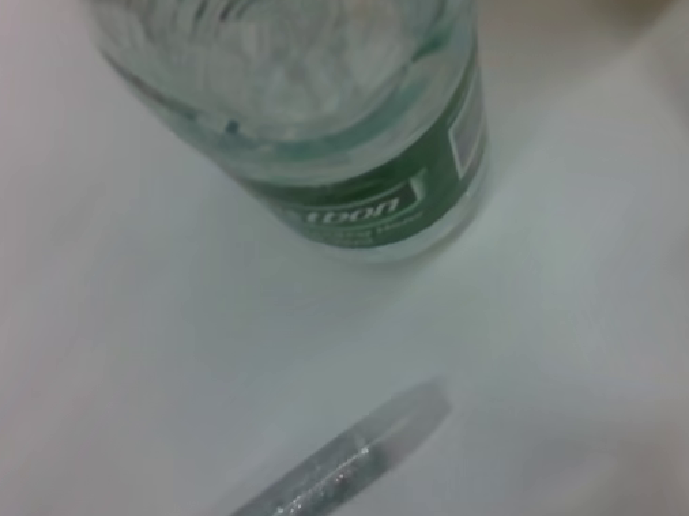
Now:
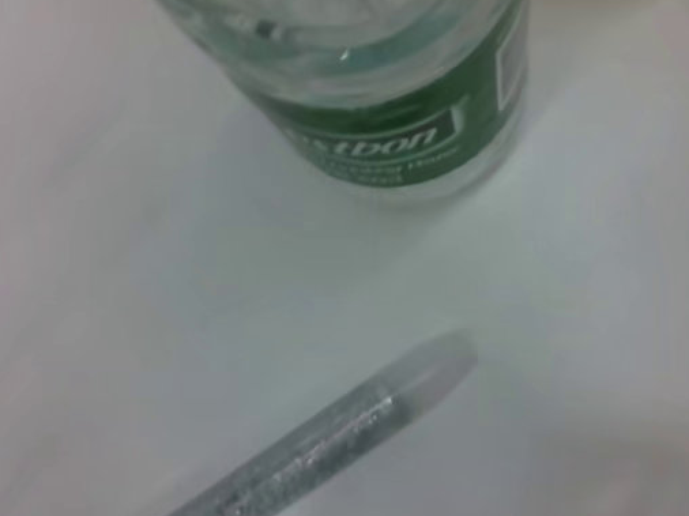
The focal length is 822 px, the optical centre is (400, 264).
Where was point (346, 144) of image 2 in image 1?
[316, 214]
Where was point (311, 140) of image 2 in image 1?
[285, 212]
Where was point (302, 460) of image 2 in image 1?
[285, 510]
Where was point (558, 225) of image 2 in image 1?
[524, 278]
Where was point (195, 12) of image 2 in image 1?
[171, 112]
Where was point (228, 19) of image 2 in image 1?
[201, 120]
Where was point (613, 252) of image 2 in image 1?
[576, 303]
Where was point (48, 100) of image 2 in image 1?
[43, 171]
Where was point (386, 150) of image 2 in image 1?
[353, 218]
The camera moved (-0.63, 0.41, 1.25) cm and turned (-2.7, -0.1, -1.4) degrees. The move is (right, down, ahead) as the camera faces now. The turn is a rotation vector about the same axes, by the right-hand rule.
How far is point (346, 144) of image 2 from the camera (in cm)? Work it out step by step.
Same point in image 1: (316, 214)
Lens distortion: small
With the camera's turn undone = (316, 214) rotated by (2.7, 0.1, 1.4) degrees = (319, 173)
Parallax in y = 173 - 144 = 29 px
Pixels from centre = 173 - 264 = -91 px
Depth = (focal length · move down - pixels from centre · move ahead) / parallax = (822 · 0.41 - (-91) · 1.25) / 29 = (337.02 - (-113.75)) / 29 = 450.77 / 29 = 15.5 cm
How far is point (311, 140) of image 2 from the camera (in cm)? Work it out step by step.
Same point in image 1: (285, 212)
Lens distortion: small
With the camera's turn undone = (285, 212) rotated by (2.7, 0.1, 1.4) degrees = (288, 170)
Parallax in y = 170 - 140 = 30 px
Pixels from centre = 170 - 264 = -94 px
Depth = (focal length · move down - pixels from centre · move ahead) / parallax = (822 · 0.41 - (-94) · 1.25) / 30 = (337.02 - (-117.5)) / 30 = 454.52 / 30 = 15.2 cm
